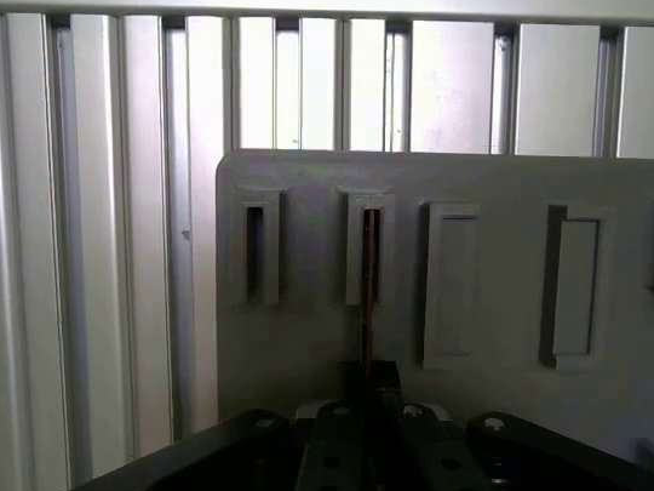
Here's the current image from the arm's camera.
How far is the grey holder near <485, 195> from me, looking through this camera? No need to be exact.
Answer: 0.17 meters
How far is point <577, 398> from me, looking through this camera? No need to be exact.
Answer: 0.18 meters
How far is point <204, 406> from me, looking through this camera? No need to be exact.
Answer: 0.18 meters
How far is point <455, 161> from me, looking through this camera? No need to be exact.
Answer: 0.17 meters
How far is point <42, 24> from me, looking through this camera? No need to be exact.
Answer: 0.17 meters
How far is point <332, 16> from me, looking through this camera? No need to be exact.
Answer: 0.17 meters
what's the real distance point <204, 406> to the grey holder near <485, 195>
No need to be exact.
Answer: 0.13 meters
